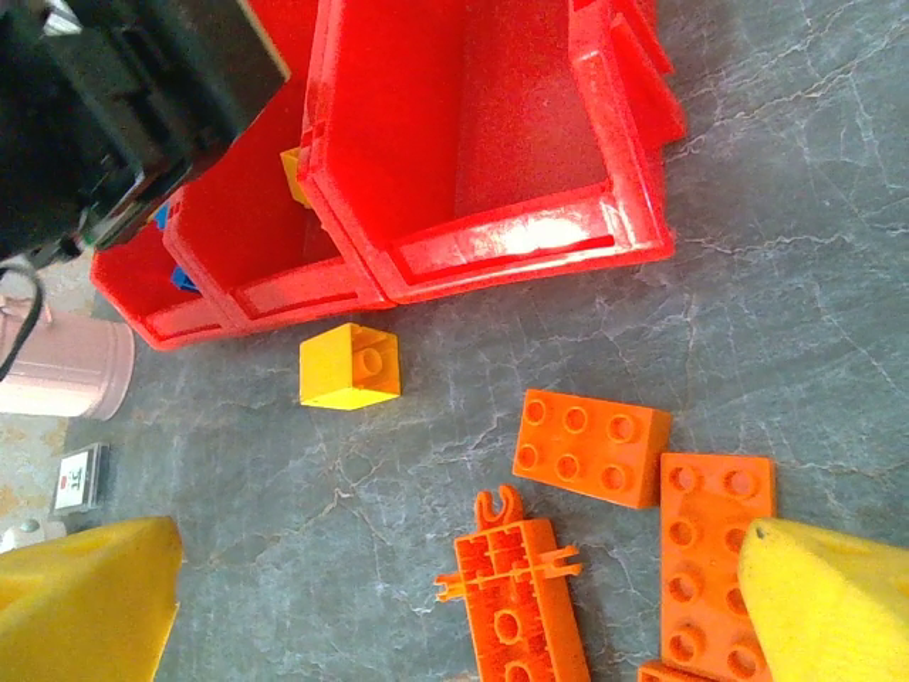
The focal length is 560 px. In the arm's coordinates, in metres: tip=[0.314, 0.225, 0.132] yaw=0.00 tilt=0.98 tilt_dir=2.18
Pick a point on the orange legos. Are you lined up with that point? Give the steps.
Orange legos: at (590, 448)
Going straight down, the gripper lands at: (679, 524)
Error right in the image ≈ -0.025 m
Error up in the image ≈ 0.024 m
Image right, in the arm's axes = (cos(yaw), sin(yaw)) = (cos(0.00), sin(0.00)) = (1.000, 0.000)
Image up, in the arm's axes = (-sin(yaw), cos(yaw)) = (0.000, 1.000)
Move = error right * image right + error up * image up = -0.025 * (1.000, 0.000) + 0.024 * (0.000, 1.000) = (-0.025, 0.024) m
Goal = tip + move = (0.314, 0.225) + (-0.025, 0.024) = (0.289, 0.249) m
Length of the move = sqrt((-0.025)^2 + 0.024^2) = 0.035 m
Lined up (within 0.02 m)? 0.035 >= 0.02, so no
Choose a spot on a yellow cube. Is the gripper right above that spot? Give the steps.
Yellow cube: at (350, 367)
Going straight down, the gripper lands at: (679, 524)
Error right in the image ≈ -0.133 m
Error up in the image ≈ 0.066 m
Image right, in the arm's axes = (cos(yaw), sin(yaw)) = (cos(0.00), sin(0.00)) = (1.000, 0.000)
Image up, in the arm's axes = (-sin(yaw), cos(yaw)) = (0.000, 1.000)
Move = error right * image right + error up * image up = -0.133 * (1.000, 0.000) + 0.066 * (0.000, 1.000) = (-0.133, 0.066) m
Goal = tip + move = (0.314, 0.225) + (-0.133, 0.066) = (0.181, 0.291) m
Length of the move = sqrt((-0.133)^2 + 0.066^2) = 0.148 m
Lined up (within 0.02 m)? 0.148 >= 0.02, so no
